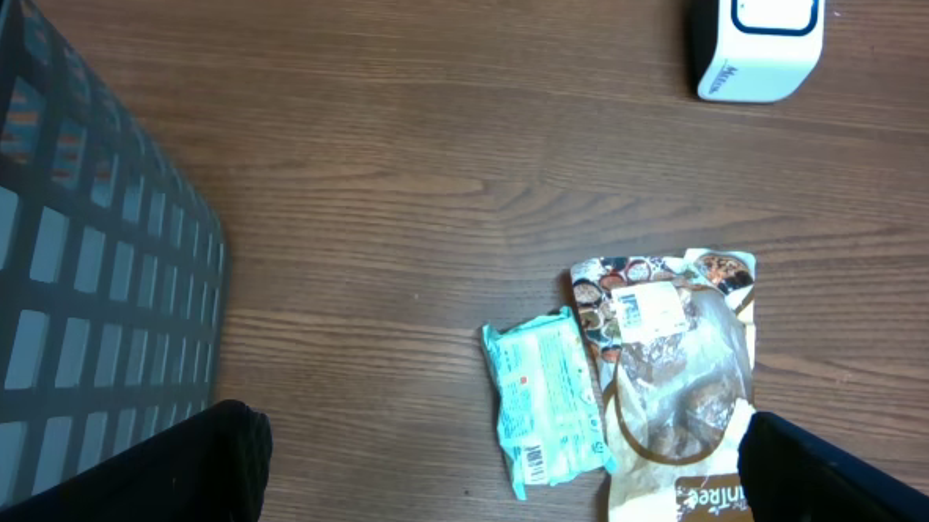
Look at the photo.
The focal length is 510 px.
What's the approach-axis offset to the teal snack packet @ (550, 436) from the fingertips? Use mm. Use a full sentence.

Along the gripper's pointing direction, the teal snack packet @ (550, 436) lies ahead of the fingertips by 196mm.

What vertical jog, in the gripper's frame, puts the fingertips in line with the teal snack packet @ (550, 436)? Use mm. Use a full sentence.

The TCP, moving up or down in gripper coordinates to center on the teal snack packet @ (550, 436), needs to go 203mm down.

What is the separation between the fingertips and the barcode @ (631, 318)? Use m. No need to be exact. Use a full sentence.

Measured from the fingertips, the barcode @ (631, 318) is 0.29m away.

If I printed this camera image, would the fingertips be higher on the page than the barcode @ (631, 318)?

No.

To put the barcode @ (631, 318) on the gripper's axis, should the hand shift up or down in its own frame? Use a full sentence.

To aim directly at the barcode @ (631, 318), the end effector must shift, in its own frame, down.

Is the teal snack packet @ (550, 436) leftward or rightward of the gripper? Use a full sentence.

Relative to the end effector, the teal snack packet @ (550, 436) falls on the right.

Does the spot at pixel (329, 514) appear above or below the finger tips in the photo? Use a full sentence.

The spot at pixel (329, 514) appears below the finger tips in the photo.

